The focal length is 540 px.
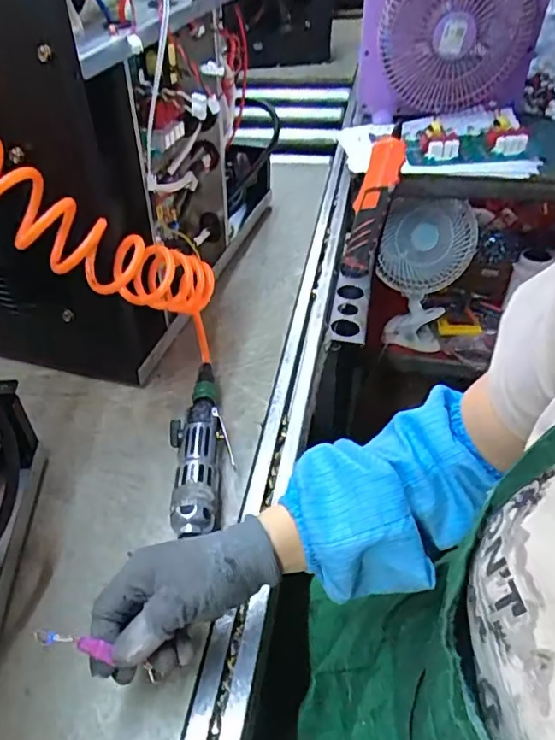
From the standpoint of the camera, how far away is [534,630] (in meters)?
0.229

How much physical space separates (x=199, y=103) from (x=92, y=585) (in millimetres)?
478

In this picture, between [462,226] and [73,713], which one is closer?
[73,713]

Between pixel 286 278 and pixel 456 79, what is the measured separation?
1.944 feet

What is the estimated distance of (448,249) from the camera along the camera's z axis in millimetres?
1174

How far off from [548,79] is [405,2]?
0.371 meters

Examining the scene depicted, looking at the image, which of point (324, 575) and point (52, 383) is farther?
point (52, 383)

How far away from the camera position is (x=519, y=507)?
10.24 inches

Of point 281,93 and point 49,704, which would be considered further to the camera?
point 281,93

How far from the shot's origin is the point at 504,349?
35.3 centimetres

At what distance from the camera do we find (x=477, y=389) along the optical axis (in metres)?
0.404

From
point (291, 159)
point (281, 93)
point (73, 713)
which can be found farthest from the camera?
point (281, 93)

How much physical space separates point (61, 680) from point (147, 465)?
0.219 metres

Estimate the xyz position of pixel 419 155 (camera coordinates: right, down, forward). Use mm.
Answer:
(246, -372, 1028)

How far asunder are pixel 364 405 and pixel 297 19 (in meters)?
1.053

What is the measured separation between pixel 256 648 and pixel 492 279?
122.4 centimetres

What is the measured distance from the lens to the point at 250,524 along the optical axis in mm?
388

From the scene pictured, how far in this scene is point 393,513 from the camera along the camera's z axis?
0.361m

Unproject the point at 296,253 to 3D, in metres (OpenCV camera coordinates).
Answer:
(0.026, -0.177, 0.876)

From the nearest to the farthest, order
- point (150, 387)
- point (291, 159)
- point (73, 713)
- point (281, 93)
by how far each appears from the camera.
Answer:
point (73, 713), point (150, 387), point (291, 159), point (281, 93)

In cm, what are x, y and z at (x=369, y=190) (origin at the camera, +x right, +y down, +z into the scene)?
(12.9, -25.5, 83.7)

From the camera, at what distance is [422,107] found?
44.85 inches

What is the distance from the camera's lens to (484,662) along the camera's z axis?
0.263 metres
